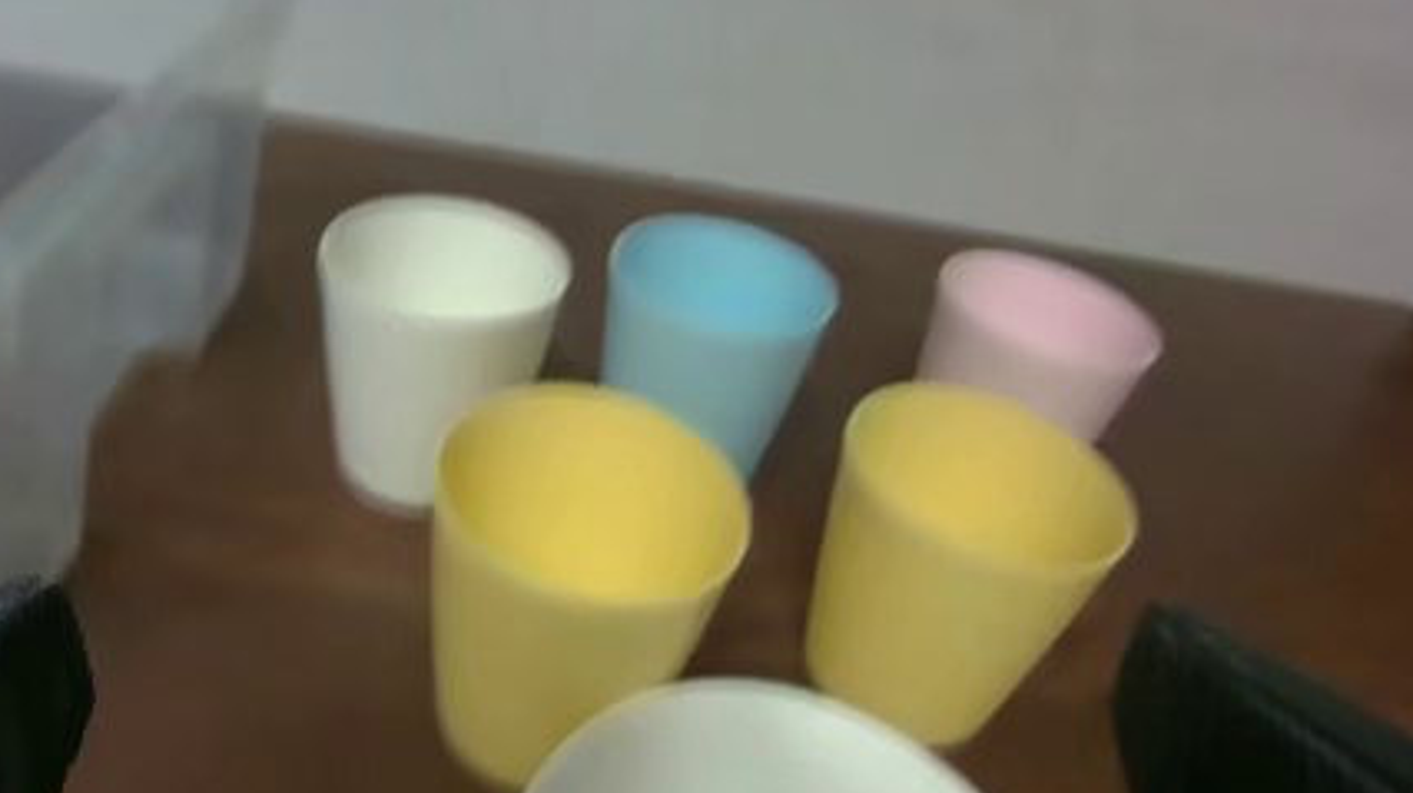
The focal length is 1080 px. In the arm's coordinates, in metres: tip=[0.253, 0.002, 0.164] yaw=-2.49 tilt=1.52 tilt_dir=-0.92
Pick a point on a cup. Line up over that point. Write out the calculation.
Cup: pixel (930, 655)
Spot straight below the gripper: below the picture
Offset right in the picture ≈ 0.105 m
Offset up in the picture ≈ 0.139 m
Picture right, in the arm's axes = (cos(yaw), sin(yaw)) = (cos(-2.49), sin(-2.49)) = (-0.795, -0.606)
Picture up, in the arm's axes = (-sin(yaw), cos(yaw)) = (0.606, -0.795)
Move = offset right × picture right + offset up × picture up = 0.105 × (-0.795, -0.606) + 0.139 × (0.606, -0.795) = (0.001, -0.174) m
Target = tip + move = (0.253, 0.002) + (0.001, -0.174) = (0.254, -0.172) m
Distance to move = √(0.001² + (-0.174)²) = 0.174 m
Lined up to begin with (within 0.02 m)? 0.174 ≥ 0.02, so no
